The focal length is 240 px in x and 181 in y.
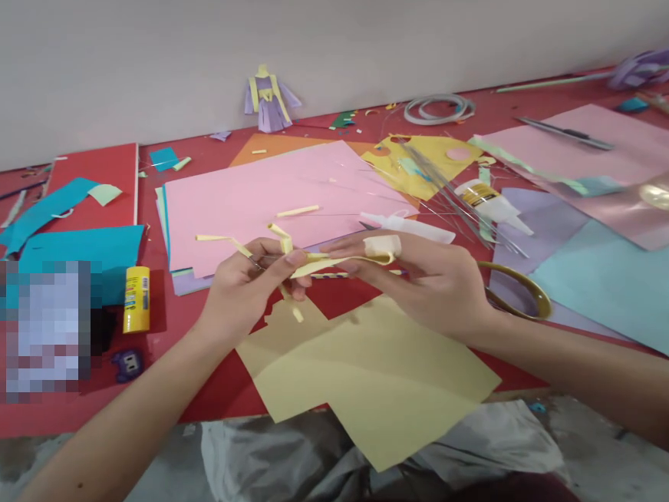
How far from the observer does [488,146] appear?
1.311 feet

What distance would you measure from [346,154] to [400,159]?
7.9 cm

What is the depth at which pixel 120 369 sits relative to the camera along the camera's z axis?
0.209 metres

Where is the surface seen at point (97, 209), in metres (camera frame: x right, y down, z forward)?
(-0.358, -0.084, 0.293)

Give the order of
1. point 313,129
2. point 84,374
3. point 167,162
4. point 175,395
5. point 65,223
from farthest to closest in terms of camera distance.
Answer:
point 313,129 → point 167,162 → point 65,223 → point 84,374 → point 175,395

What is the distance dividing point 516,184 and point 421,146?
0.141 m

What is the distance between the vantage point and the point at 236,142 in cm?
39.1

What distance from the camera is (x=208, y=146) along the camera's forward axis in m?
0.385

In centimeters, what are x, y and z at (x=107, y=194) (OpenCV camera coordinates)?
(-35.0, -11.6, 30.1)

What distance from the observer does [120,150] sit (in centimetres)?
35.7

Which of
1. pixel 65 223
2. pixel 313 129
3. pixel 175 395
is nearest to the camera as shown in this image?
pixel 175 395

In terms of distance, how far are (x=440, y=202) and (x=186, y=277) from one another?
1.132 feet

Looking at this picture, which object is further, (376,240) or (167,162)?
(167,162)

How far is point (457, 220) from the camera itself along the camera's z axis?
0.336 m

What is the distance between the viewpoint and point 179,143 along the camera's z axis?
1.277 feet

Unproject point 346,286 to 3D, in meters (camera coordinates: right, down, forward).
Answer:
(0.010, 0.050, 0.266)

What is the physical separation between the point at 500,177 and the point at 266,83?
1.257ft

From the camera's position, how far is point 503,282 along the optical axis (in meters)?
0.301

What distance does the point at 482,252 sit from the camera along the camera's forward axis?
31.6 cm

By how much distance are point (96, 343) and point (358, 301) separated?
0.917 feet

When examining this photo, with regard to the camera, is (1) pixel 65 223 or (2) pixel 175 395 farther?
(1) pixel 65 223

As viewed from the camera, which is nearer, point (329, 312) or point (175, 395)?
point (175, 395)

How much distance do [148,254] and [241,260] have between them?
0.195 metres
